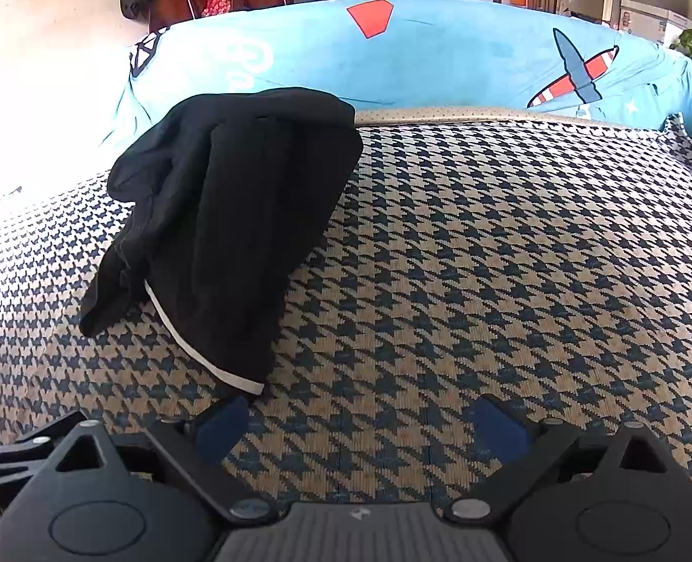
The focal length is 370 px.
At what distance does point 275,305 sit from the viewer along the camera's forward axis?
0.793 ft

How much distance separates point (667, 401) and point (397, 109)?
441 millimetres

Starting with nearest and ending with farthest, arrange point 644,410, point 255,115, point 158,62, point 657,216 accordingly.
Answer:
point 644,410 < point 255,115 < point 657,216 < point 158,62

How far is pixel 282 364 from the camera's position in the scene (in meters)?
0.223

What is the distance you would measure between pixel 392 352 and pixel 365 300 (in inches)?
1.85

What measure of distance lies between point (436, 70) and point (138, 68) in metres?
0.418

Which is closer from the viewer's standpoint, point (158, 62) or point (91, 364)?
point (91, 364)

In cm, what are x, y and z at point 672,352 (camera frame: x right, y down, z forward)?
(22.9, 4.5, 18.6)

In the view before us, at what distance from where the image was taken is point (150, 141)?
27.3 centimetres

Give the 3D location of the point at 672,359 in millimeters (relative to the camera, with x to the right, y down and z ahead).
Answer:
(225, 49, 182)

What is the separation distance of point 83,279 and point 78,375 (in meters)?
0.117

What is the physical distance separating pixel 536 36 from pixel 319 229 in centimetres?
44.4

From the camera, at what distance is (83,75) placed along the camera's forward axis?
41.6cm

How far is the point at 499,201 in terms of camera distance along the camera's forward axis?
1.033 feet

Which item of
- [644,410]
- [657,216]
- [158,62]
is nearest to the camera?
[644,410]

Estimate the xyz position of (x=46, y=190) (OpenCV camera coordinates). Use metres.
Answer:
(-0.505, -0.165, 0.472)

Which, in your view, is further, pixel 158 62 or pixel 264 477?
pixel 158 62

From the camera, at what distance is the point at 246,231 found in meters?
0.225

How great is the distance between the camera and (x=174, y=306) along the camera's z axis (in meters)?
0.225

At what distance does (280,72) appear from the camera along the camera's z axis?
0.437m

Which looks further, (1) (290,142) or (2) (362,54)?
(2) (362,54)

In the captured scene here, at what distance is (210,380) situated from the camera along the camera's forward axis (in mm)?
218

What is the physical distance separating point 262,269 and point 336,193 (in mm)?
80
